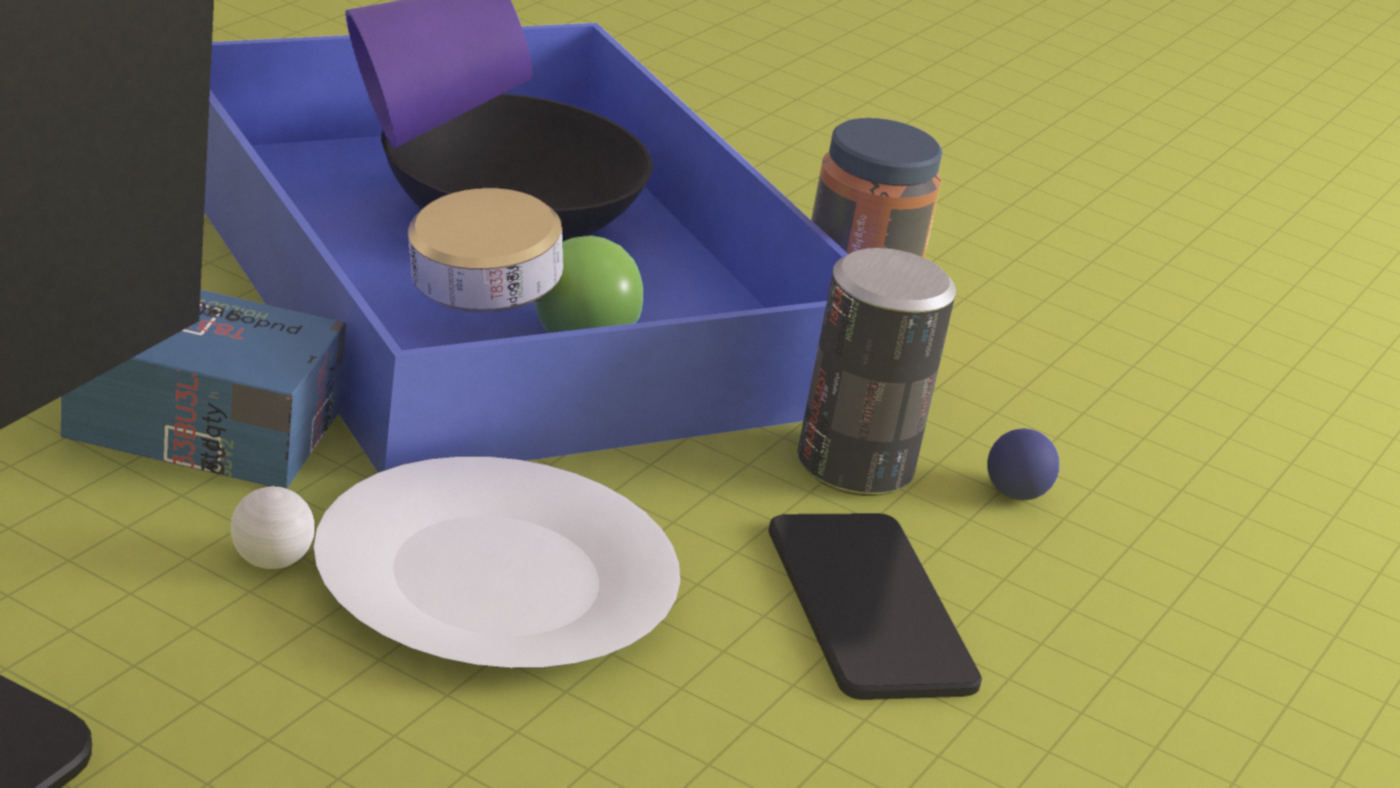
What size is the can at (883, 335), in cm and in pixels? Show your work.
Physical size ~ 13.3 cm
Edges: (852, 493), (900, 251)
Size in pixels = sqrt((900 - 852)**2 + (493 - 251)**2) = 247 px
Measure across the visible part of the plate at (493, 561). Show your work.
Physical size ~ 17.8 cm
Edges: (315, 543), (679, 580)
Size in pixels = sqrt((679 - 315)**2 + (580 - 543)**2) = 366 px
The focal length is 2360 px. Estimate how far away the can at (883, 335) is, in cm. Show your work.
Distance from the camera = focal length * physical size / size in pixels = 2360 * 13.3 / 247 = 127.1 cm
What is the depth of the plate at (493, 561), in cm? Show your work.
Distance from the camera = focal length * physical size / size in pixels = 2360 * 17.8 / 366 = 114.8 cm
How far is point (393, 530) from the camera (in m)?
1.176
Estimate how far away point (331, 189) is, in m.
1.503
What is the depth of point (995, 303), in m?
1.509
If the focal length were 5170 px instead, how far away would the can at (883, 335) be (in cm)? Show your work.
Distance from the camera = focal length * physical size / size in pixels = 5170 * 13.3 / 247 = 278.4 cm
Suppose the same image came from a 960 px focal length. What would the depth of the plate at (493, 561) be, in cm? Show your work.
Distance from the camera = focal length * physical size / size in pixels = 960 * 17.8 / 366 = 46.7 cm
